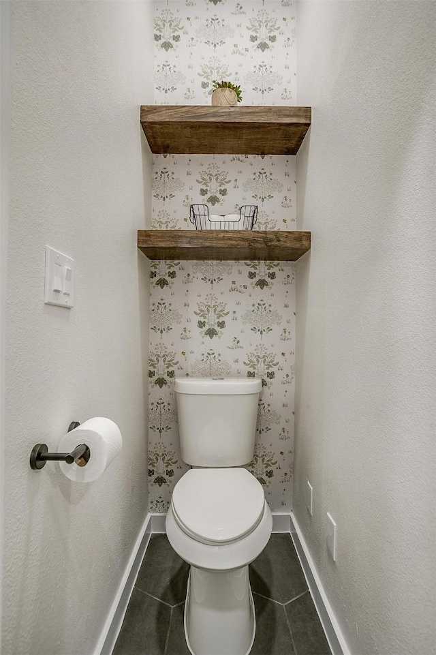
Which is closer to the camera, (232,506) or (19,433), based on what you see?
(19,433)

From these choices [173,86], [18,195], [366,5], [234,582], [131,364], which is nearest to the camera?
[18,195]

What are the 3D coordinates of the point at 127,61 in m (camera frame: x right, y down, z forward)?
(-0.34, -0.99, 1.26)

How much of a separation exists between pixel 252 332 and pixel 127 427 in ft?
2.47

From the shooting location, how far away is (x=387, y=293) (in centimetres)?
79

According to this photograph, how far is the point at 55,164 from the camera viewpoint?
0.73 metres

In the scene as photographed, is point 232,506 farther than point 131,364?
No

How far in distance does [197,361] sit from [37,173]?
3.86 feet

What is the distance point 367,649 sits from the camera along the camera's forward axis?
0.87m

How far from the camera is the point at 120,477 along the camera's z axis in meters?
1.21

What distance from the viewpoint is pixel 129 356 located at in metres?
1.34

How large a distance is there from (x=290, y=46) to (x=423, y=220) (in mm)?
1598

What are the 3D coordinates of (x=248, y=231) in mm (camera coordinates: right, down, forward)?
(131, -407, 1438)

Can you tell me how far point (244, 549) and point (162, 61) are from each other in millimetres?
2149

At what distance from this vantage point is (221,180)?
1.72 meters

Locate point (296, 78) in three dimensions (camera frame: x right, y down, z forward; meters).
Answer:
(0.39, -1.25, 1.70)

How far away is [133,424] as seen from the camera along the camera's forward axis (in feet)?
4.58

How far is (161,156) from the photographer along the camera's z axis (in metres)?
1.73

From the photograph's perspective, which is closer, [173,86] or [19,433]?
[19,433]

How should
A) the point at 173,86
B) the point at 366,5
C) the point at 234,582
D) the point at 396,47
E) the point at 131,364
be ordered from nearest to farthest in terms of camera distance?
the point at 396,47 → the point at 366,5 → the point at 234,582 → the point at 131,364 → the point at 173,86

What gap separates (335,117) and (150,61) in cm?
106

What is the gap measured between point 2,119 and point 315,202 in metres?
1.13

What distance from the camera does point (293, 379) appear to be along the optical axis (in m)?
1.71
